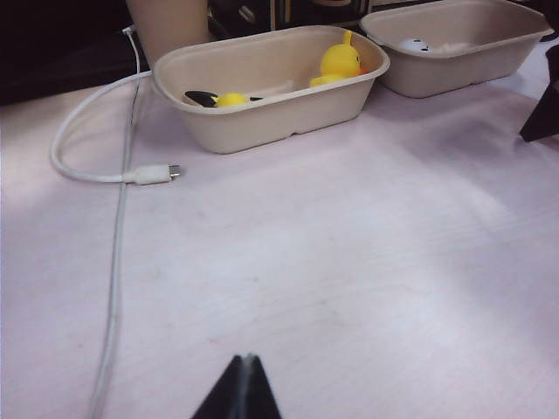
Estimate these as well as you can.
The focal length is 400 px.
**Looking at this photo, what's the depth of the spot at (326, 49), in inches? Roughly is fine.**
15 inches.

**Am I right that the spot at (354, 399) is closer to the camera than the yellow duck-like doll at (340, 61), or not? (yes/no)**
Yes.

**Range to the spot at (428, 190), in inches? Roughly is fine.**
11 inches.

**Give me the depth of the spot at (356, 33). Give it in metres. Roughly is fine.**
0.35 metres.

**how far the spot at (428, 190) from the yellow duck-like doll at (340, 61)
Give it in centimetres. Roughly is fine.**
13 centimetres.

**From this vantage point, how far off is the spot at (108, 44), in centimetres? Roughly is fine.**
42 centimetres.

